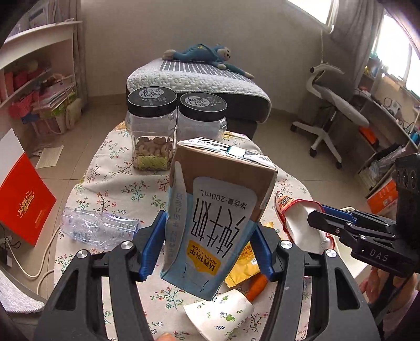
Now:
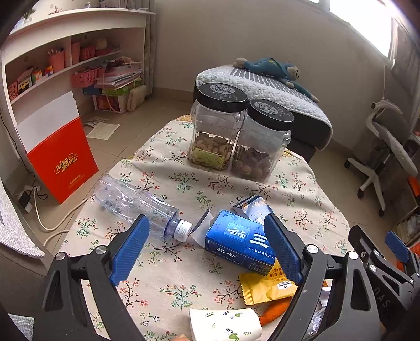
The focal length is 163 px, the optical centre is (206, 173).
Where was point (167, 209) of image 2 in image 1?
[129, 224]
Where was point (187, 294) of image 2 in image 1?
[175, 294]
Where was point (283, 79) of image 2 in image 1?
[214, 62]
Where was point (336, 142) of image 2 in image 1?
[278, 109]
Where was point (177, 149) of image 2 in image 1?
[122, 160]
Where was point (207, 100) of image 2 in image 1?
[138, 109]
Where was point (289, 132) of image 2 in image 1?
[224, 119]
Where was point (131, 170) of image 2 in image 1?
[86, 194]
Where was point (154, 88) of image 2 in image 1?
[88, 97]
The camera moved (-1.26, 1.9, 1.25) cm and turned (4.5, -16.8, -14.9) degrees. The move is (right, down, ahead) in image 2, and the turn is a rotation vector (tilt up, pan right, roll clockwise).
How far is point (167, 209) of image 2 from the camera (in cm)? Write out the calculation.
Same point in image 1: (129, 224)
Lens distortion: too large to triangulate
Depth ≈ 23.3 cm
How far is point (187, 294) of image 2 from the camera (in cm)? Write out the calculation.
Same point in image 1: (175, 294)
Lens distortion: too large to triangulate
Depth ≈ 18.4 cm
